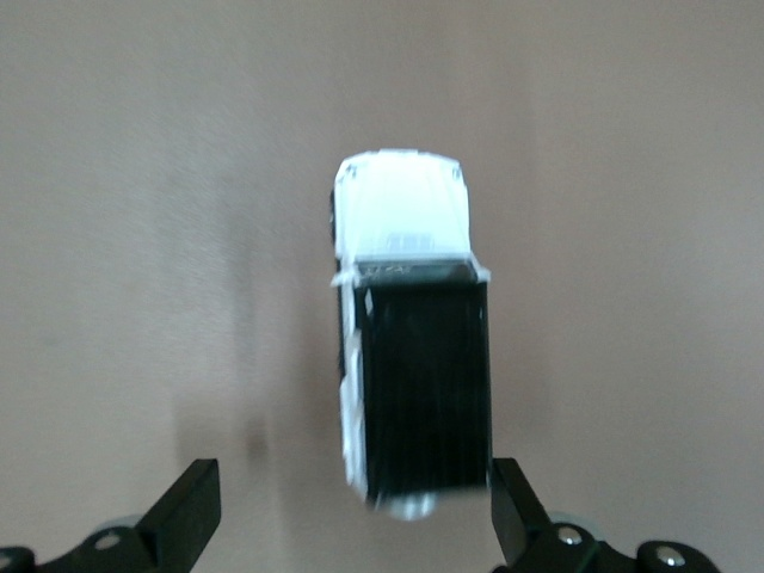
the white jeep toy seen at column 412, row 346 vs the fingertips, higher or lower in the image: higher
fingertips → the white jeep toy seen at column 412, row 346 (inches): 2.4
